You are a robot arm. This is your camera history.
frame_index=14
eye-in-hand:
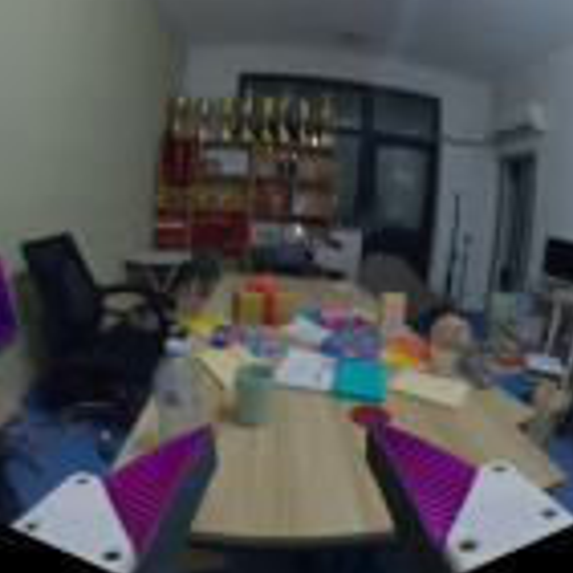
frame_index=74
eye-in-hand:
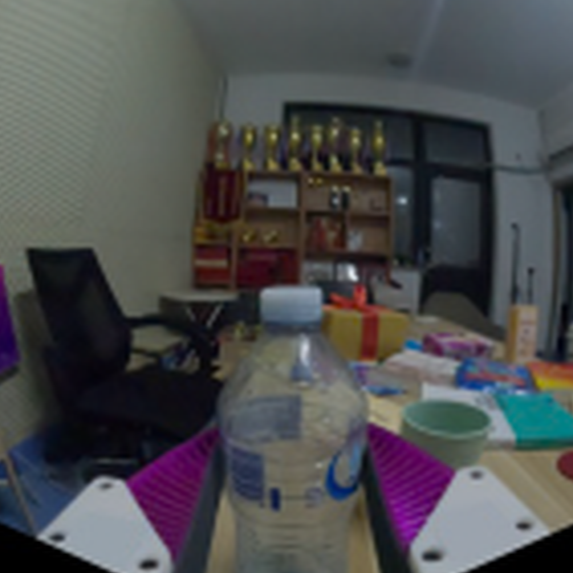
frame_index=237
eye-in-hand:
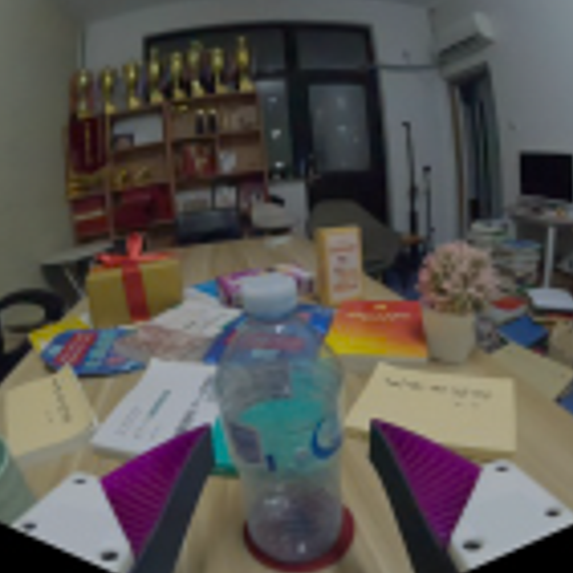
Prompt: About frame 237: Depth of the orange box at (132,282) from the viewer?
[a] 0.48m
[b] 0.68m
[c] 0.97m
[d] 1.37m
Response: b

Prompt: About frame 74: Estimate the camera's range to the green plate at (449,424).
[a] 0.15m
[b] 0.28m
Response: b

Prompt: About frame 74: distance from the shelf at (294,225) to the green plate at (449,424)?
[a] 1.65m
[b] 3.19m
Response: b

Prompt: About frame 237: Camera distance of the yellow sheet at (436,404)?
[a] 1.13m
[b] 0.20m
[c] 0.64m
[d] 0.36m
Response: d

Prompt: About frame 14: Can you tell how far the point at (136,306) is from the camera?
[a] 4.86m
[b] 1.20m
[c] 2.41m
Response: c

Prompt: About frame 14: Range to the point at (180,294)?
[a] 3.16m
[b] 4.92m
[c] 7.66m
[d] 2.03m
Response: a

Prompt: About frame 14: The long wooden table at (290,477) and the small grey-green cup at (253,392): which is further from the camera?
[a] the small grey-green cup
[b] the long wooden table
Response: a

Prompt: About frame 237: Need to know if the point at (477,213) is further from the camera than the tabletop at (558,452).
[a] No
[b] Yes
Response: b

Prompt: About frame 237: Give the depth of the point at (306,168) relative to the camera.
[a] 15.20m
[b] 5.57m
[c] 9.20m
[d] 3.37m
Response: d

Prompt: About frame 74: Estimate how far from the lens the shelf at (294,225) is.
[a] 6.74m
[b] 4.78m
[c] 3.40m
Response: c

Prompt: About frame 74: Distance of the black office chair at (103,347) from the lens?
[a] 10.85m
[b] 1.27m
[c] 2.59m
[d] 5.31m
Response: b

